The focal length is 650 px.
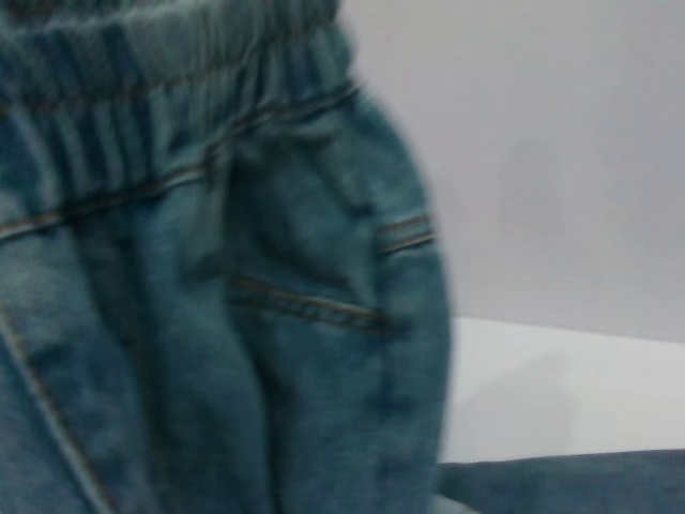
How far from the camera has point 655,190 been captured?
31.8 cm

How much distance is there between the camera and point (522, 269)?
0.39m

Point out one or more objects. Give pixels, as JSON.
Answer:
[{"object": "hanging shorts", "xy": [214, 321]}]

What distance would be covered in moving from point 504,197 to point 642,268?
81mm

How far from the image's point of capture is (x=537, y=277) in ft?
1.26

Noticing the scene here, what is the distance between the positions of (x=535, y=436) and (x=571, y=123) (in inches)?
6.09

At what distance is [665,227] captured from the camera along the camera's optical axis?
32.8 centimetres

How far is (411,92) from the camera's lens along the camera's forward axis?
1.181ft

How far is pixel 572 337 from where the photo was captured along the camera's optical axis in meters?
0.38

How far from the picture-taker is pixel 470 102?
13.54 inches

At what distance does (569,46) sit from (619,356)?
0.17 meters

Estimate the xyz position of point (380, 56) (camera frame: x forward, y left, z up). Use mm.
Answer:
(358, -17, 111)

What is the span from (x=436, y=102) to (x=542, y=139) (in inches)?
2.39

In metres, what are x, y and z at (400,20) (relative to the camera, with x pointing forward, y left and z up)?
(0.339, -0.027, 0.124)

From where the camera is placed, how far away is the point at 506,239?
38.1cm
